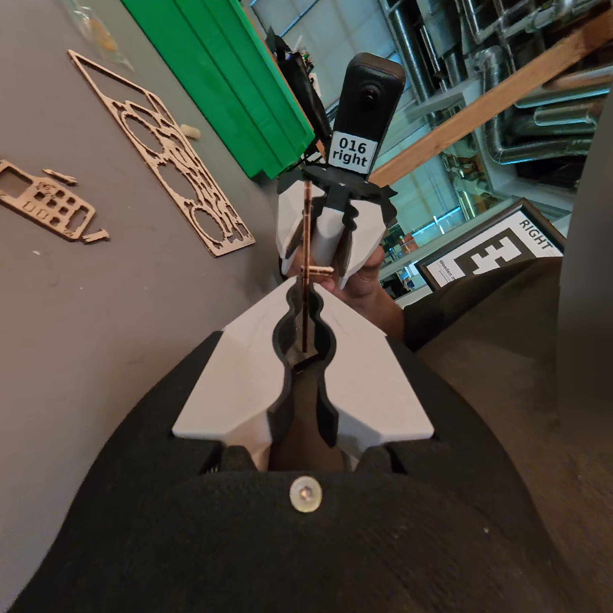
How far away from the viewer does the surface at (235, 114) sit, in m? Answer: Roughly 0.354 m.
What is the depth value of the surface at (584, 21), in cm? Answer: About 208.0 cm from the camera.
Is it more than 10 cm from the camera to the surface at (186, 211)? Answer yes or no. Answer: yes
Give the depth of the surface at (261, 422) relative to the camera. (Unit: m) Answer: The camera is 0.068 m from the surface at (261, 422).
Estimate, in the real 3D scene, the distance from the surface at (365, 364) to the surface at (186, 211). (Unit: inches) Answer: It's about 7.8 in.
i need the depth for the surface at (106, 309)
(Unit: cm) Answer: Maybe 13.0 cm.
